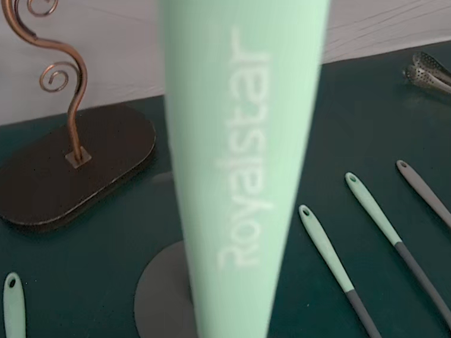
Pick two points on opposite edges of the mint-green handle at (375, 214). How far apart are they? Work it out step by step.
Actual size ≈ 10.8 cm
Opposite edges: (347, 173), (396, 244)
Size in pixels = √((396 − 347)² + (244 − 173)²) = 86 px
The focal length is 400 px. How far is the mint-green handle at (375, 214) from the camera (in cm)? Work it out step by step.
Depth = focal length × actual size / size in pixels = 400 × 10.8 / 86 = 50.2 cm
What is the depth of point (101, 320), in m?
0.42
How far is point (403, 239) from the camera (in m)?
0.51
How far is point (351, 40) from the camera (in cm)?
73.0
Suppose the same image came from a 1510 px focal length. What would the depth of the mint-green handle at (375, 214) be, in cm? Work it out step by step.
Depth = focal length × actual size / size in pixels = 1510 × 10.8 / 86 = 189.6 cm
